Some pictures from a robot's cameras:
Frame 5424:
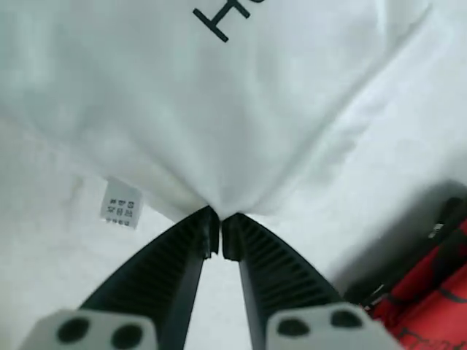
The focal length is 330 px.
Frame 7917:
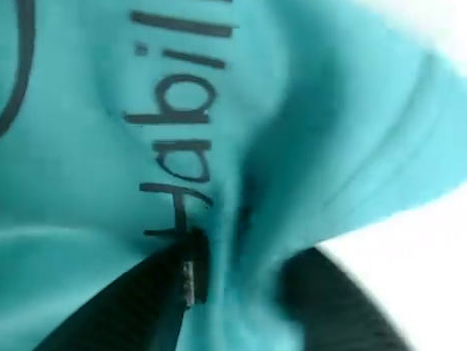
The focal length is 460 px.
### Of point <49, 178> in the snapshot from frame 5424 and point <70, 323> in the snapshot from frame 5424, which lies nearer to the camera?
point <70, 323> in the snapshot from frame 5424

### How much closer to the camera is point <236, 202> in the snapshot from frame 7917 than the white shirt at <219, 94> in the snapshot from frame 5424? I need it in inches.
1.2 inches

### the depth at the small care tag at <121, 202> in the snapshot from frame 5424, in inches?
about 7.0 inches

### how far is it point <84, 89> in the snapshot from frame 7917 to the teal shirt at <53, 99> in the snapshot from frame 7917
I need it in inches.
about 0.3 inches

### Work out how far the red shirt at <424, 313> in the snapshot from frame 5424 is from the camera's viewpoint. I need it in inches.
about 6.7 inches

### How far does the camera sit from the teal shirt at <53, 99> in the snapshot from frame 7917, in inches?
about 4.3 inches

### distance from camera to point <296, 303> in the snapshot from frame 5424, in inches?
about 3.3 inches

